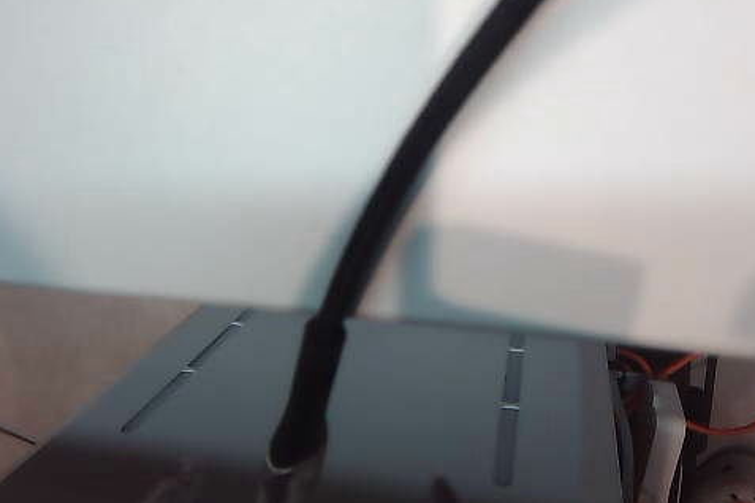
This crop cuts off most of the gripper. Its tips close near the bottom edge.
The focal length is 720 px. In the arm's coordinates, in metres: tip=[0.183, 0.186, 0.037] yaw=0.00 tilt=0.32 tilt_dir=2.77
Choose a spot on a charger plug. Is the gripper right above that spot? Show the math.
Charger plug: at (282, 473)
Spot straight below the gripper: (331, 442)
Gap right in the picture ≈ -0.007 m
Gap up in the picture ≈ -0.007 m
Picture right, in the arm's axes = (cos(yaw), sin(yaw)) = (cos(0.00), sin(0.00)) = (1.000, 0.000)
Picture up, in the arm's axes = (-sin(yaw), cos(yaw)) = (0.000, 1.000)
Move = gap right × picture right + gap up × picture up = -0.007 × (1.000, 0.000) + (-0.007) × (0.000, 1.000) = (-0.007, -0.007) m
Goal = tip + move = (0.183, 0.186) + (-0.007, -0.007) = (0.176, 0.179) m
Length of the move = √((-0.007)² + (-0.007)²) = 0.010 m
Lined up (within 0.02 m)? 0.010 < 0.02, so yes
